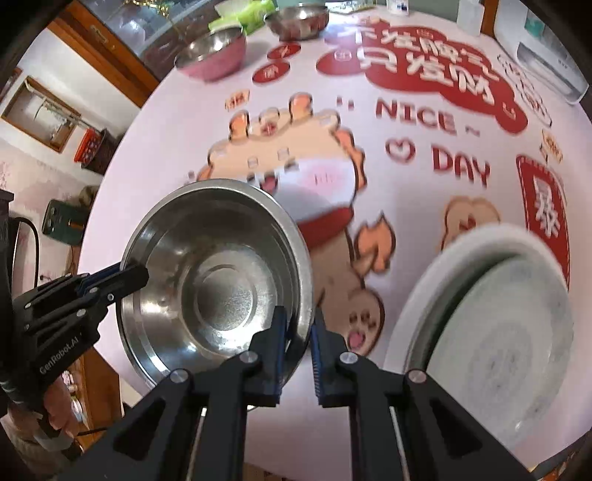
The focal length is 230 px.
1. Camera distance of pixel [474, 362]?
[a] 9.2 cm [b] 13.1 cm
[b]
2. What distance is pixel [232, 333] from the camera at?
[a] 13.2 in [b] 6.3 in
[b]
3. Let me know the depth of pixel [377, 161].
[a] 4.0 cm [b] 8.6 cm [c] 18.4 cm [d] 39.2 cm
[c]
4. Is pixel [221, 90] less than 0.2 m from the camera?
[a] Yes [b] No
[b]
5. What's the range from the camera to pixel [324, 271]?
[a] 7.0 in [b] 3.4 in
[a]
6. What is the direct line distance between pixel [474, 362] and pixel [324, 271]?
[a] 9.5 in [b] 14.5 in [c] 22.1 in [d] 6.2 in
[d]
